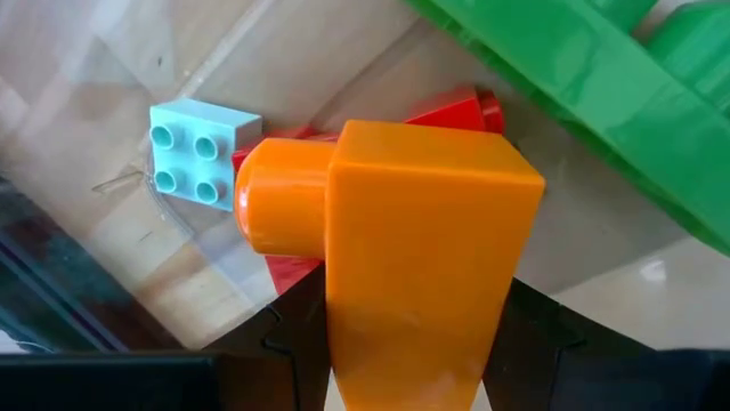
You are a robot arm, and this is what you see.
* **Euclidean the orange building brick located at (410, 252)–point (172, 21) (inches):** 5
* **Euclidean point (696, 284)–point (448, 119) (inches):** 4
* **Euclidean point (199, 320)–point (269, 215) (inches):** 6
